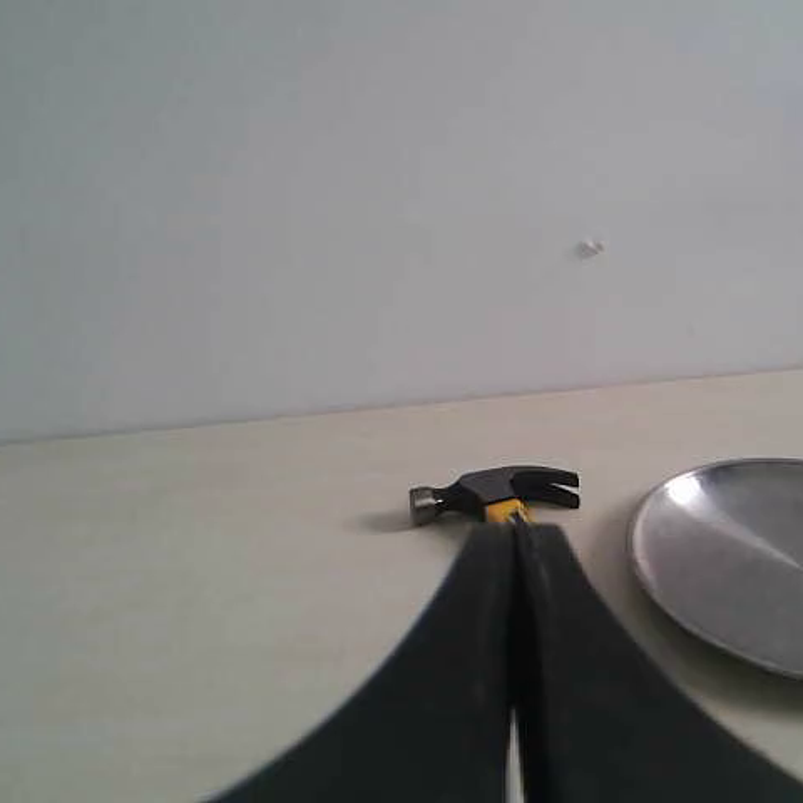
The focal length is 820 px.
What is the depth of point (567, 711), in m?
0.071
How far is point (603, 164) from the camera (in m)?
0.620
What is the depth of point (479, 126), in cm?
59.7
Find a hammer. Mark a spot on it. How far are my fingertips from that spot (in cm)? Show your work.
Where the fingertips would meet: pixel (523, 583), depth ≈ 12.0 cm
Hammer: pixel (494, 494), depth ≈ 51.1 cm
Forward = object depth − fingertip depth = 51.1 − 12.0 = 39.1 cm
Right of the fingertips ≈ -1.3 cm
Down from the fingertips ≈ 4.9 cm
Distance = √(forward² + right² + down²) = √(39.1² + (-1.3)² + 4.9²) = 39.4 cm
